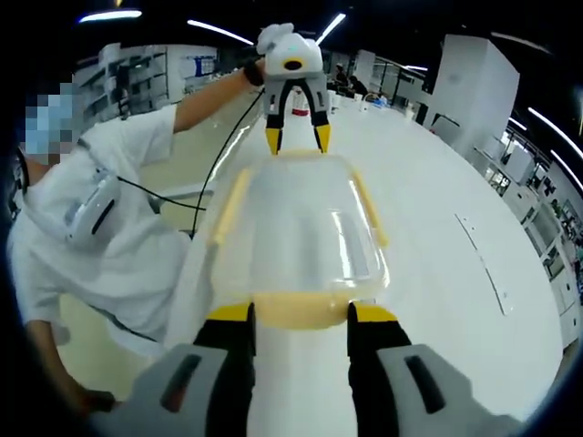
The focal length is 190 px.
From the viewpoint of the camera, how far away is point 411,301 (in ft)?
0.731

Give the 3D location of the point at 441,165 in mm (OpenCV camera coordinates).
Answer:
(588, -236, 625)

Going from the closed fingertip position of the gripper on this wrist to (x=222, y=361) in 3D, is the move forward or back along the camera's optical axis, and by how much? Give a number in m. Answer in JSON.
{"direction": "back", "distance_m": 0.077}

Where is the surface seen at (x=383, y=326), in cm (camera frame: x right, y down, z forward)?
(3.9, 5.1, 7.7)

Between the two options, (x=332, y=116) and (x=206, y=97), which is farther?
(x=332, y=116)

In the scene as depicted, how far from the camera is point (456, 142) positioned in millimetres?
1339

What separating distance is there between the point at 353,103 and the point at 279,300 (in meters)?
1.657

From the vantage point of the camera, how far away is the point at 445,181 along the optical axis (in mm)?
517

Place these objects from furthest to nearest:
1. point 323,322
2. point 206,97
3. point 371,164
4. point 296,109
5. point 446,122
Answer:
point 446,122 → point 296,109 → point 371,164 → point 206,97 → point 323,322

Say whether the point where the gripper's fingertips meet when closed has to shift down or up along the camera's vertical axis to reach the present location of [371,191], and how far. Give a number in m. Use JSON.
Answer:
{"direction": "up", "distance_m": 0.121}

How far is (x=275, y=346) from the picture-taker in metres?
0.176

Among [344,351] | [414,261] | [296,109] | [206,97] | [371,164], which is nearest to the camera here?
[344,351]

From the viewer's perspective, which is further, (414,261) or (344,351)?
(414,261)

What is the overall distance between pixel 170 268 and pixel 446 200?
2.437 ft

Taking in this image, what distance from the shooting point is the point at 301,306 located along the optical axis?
4.52 inches

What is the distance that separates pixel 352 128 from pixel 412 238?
60.7 centimetres

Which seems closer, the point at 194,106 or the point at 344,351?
the point at 344,351

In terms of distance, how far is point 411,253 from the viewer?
0.935ft

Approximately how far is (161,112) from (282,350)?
1.665 ft

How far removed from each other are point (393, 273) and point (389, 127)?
0.960m

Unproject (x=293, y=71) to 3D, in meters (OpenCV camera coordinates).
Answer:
(-0.010, -0.200, 0.198)

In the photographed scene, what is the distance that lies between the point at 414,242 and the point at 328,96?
11.19 inches

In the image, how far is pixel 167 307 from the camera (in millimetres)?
319

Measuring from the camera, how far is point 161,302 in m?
0.311

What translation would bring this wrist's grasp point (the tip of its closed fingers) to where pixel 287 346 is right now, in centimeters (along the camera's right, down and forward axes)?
(-2.7, 8.2, 4.9)

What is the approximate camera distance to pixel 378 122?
93.5cm

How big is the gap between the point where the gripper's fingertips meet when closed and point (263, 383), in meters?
0.125
